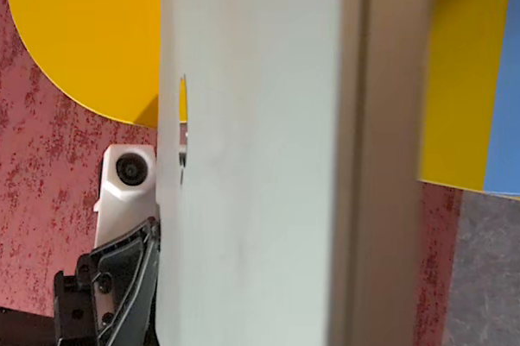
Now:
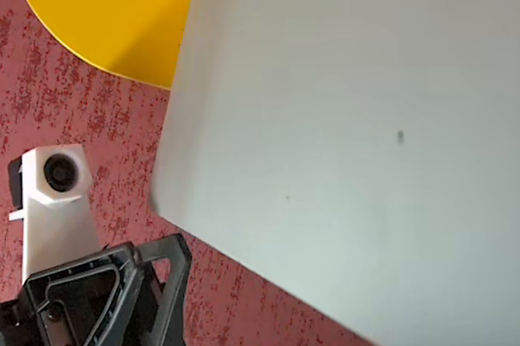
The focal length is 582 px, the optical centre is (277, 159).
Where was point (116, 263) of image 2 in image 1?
moved
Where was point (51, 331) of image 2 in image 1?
moved
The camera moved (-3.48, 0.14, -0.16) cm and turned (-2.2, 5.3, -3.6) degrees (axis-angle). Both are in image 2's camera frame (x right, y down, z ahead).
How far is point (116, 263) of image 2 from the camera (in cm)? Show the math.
Match in image 1: it moved, so can't triangulate
Estimated depth ≈ 29.1 cm
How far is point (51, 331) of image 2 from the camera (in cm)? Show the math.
Match in image 1: it moved, so can't triangulate
Estimated depth ≈ 30.2 cm
